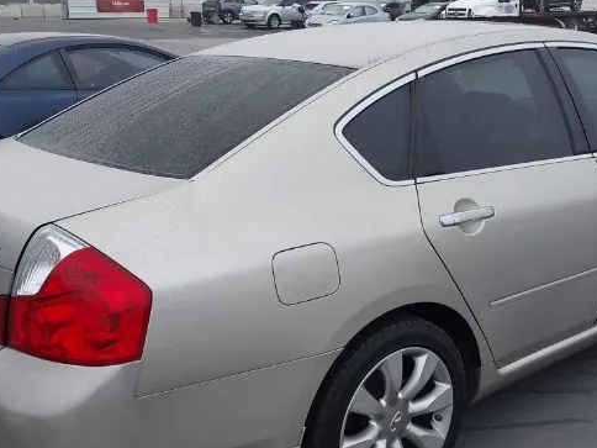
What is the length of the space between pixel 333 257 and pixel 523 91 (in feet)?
4.18

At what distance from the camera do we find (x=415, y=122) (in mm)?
2733

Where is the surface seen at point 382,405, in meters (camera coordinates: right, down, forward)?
(0.26, 0.57, 2.53)

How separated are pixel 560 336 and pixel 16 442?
6.58 ft

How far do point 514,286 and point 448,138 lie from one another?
22.3 inches

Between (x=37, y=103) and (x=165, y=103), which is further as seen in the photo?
(x=37, y=103)

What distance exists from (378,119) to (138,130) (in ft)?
2.68

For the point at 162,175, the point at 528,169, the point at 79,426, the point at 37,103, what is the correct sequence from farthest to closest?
the point at 37,103 → the point at 528,169 → the point at 162,175 → the point at 79,426

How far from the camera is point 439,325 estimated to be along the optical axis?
2711 mm

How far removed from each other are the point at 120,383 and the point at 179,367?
5.8 inches

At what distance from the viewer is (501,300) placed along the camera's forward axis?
278 centimetres

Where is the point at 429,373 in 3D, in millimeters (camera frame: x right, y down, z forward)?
(428, 486, 2628)

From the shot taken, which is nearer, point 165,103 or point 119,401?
point 119,401

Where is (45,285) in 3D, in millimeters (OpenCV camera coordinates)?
(-631, 155, 2086)

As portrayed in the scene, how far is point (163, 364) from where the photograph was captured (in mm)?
2040

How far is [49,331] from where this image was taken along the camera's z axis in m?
2.07

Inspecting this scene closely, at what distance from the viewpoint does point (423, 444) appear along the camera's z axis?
2686 millimetres

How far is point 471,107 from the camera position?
2922 millimetres

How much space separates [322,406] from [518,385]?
1.55m

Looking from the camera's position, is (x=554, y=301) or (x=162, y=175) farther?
(x=554, y=301)

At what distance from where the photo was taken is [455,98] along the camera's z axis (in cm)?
289

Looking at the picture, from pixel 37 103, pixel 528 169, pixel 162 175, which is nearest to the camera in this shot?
pixel 162 175

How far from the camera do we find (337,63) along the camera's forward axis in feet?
9.38
